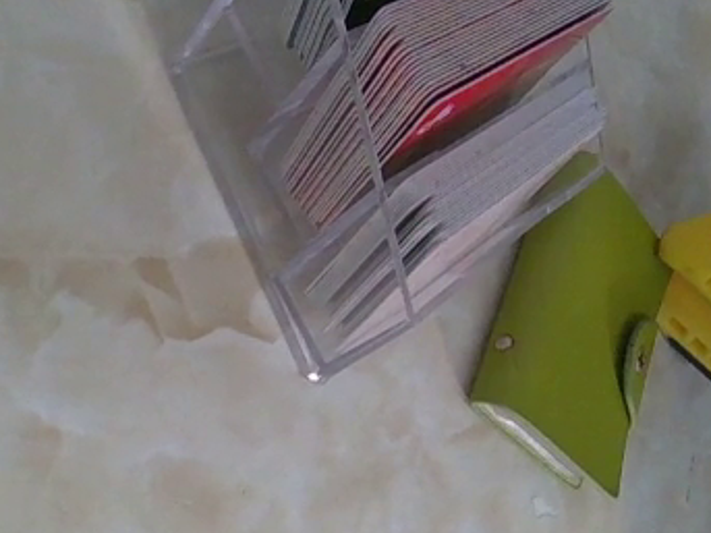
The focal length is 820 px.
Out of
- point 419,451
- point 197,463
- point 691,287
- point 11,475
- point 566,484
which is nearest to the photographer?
point 11,475

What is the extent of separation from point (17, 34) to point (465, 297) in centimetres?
16.3

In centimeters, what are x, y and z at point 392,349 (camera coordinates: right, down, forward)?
(1.1, 2.6, 25.2)

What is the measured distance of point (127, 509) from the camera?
0.613 ft

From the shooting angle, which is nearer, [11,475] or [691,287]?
[11,475]

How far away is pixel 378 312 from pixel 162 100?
0.248 feet

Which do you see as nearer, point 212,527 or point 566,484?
point 212,527

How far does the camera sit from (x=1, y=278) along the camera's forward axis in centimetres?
17.2

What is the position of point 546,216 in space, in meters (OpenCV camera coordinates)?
(0.061, -0.016, 0.269)

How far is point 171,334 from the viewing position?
0.654ft

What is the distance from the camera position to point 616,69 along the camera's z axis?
0.36 m

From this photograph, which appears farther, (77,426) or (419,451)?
(419,451)

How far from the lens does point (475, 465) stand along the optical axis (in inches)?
10.81

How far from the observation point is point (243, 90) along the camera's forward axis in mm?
215

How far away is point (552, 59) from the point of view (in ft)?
0.71

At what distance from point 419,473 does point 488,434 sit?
0.118 ft

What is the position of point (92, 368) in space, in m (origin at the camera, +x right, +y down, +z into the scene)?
(-0.061, 0.023, 0.184)

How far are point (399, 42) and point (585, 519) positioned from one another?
223mm

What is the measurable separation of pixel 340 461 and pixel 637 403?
0.14 metres

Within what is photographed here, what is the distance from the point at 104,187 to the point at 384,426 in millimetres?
111

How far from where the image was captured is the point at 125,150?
195mm

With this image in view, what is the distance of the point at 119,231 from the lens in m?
0.19

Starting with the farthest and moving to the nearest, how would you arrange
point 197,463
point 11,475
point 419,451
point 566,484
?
point 566,484 > point 419,451 > point 197,463 > point 11,475
